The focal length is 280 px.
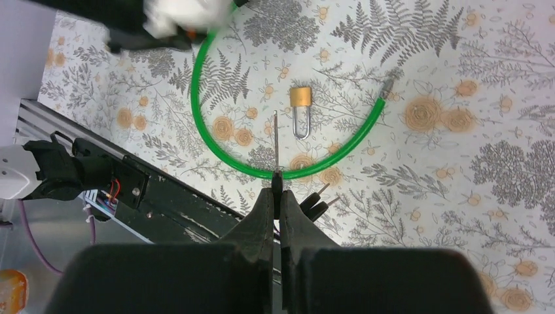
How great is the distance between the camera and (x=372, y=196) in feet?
1.25

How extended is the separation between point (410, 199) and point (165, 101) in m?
0.42

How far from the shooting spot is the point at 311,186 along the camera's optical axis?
41.0 centimetres

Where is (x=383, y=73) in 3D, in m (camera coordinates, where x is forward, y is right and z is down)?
(0.370, 0.136, -0.114)

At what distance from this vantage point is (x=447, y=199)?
0.35 meters

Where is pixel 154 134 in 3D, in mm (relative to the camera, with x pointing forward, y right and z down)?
(507, -227, -47)

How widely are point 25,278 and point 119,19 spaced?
2.378ft

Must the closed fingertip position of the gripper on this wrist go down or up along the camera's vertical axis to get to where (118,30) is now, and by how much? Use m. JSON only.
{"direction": "up", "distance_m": 0.132}

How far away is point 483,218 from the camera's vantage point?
1.107ft

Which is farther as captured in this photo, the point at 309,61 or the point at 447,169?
the point at 309,61

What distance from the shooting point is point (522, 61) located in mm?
319

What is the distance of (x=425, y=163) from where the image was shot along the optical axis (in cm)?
35.7

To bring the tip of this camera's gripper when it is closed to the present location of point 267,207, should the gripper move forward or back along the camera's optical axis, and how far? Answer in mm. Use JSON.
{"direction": "back", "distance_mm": 35}

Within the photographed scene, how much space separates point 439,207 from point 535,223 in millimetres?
98

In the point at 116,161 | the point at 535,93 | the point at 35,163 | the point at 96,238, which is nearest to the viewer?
the point at 535,93

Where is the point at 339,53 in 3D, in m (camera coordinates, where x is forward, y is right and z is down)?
(0.389, 0.082, -0.147)

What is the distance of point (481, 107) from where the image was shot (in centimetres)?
33.4

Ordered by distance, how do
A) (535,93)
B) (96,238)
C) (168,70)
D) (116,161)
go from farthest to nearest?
(96,238) > (116,161) > (168,70) > (535,93)

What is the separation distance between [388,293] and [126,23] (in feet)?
0.93

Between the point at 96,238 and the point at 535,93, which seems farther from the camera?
the point at 96,238

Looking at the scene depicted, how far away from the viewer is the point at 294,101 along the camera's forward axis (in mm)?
403

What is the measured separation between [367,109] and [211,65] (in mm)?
257

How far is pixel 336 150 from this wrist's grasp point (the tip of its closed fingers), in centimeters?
26.1

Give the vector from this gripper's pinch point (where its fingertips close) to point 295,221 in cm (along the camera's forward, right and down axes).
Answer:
(-5.1, 0.6, 0.3)

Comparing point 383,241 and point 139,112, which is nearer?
point 383,241

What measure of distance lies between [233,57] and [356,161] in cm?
24.8

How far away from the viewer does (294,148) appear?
16.42 inches
